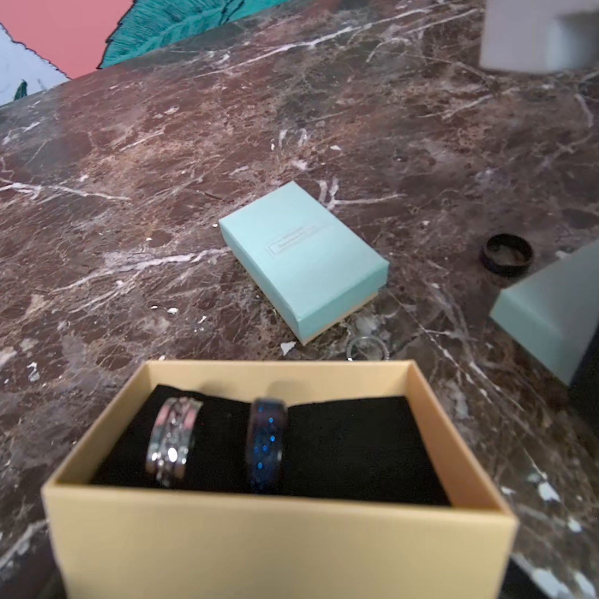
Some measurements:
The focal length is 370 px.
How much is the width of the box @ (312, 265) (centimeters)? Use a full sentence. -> Edge to edge, the box @ (312, 265) spans 5.3cm.
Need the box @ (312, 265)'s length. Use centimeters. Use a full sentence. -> The longest side of the box @ (312, 265) is approximately 8.0cm.
